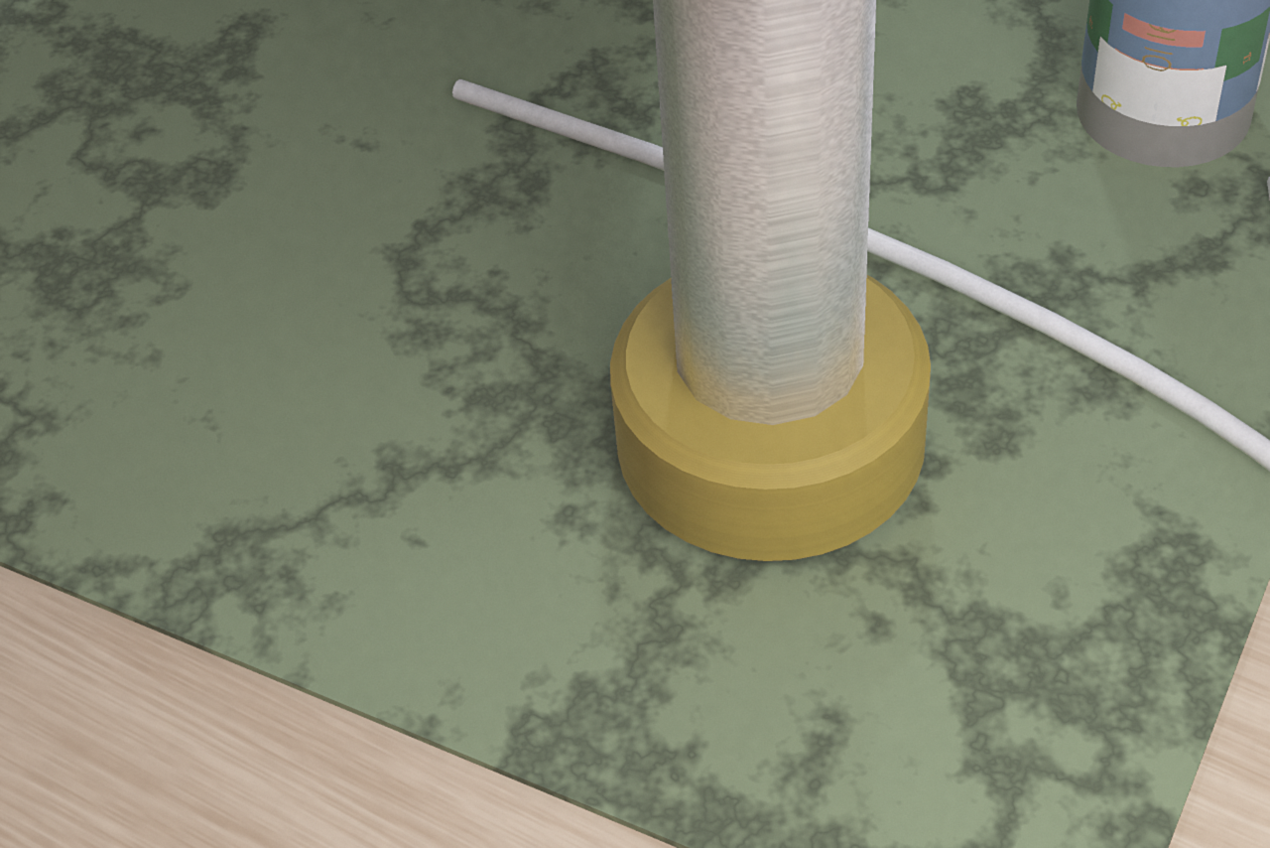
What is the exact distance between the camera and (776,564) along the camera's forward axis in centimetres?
49.9

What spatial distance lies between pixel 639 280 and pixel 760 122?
0.15 metres

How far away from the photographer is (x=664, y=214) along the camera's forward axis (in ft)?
1.90

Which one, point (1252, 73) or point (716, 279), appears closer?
point (716, 279)

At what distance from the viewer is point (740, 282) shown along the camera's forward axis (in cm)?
44.8

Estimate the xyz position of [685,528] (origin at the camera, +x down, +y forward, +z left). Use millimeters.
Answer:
(25, 496, -12)

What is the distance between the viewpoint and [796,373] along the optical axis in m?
0.47

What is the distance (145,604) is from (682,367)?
0.14 metres

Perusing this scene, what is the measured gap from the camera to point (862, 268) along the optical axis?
46.4 cm

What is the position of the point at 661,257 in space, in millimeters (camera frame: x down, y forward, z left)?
(-45, 568, -7)

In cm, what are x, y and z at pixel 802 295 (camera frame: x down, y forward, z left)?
(-2.8, 45.1, -3.6)

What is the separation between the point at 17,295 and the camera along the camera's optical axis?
57.3cm

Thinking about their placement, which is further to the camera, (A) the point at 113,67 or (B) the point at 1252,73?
(A) the point at 113,67

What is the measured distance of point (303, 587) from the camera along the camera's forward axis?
19.80 inches

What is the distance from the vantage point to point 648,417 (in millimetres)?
485

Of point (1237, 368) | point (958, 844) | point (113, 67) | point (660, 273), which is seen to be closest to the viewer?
point (958, 844)

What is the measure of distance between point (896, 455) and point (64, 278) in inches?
9.46

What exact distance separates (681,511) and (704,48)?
0.13 m

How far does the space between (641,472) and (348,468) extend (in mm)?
79

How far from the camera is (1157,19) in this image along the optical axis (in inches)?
21.41

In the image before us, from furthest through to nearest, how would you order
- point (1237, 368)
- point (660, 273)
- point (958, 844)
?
1. point (660, 273)
2. point (1237, 368)
3. point (958, 844)

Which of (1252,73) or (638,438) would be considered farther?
(1252,73)

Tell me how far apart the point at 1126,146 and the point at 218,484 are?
0.861 ft
